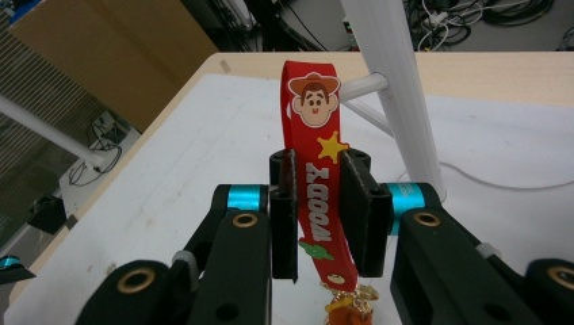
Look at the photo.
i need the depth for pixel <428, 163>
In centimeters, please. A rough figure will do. 17
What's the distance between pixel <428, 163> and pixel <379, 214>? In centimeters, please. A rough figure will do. 12
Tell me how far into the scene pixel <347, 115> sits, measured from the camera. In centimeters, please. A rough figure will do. 32
